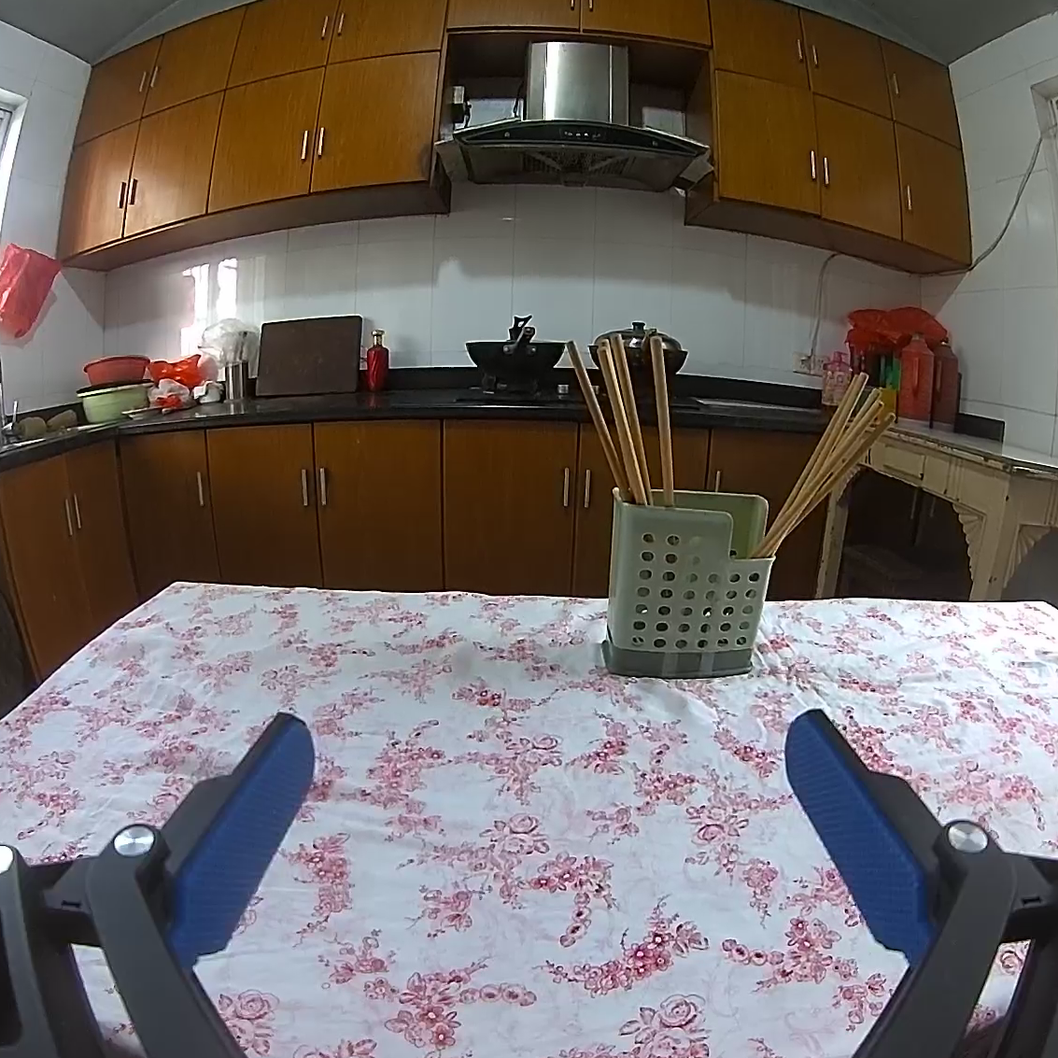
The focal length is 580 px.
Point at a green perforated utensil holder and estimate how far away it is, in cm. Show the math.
Position in the image: (685, 602)
Edge pixels: (682, 677), (696, 492)
Span in pixels = √((696 − 682)² + (677 − 492)²) = 186 px
Actual span ≈ 15.0 cm
Depth = focal length × actual span / span in pixels = 580 × 15.0 / 186 = 46.8 cm
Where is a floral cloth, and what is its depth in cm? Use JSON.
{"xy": [551, 901], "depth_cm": 23.8}
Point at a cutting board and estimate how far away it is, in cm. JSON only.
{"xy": [302, 354], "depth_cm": 185.1}
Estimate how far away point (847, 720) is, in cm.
38.1
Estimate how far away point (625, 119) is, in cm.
143.6
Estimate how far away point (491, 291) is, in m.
1.880
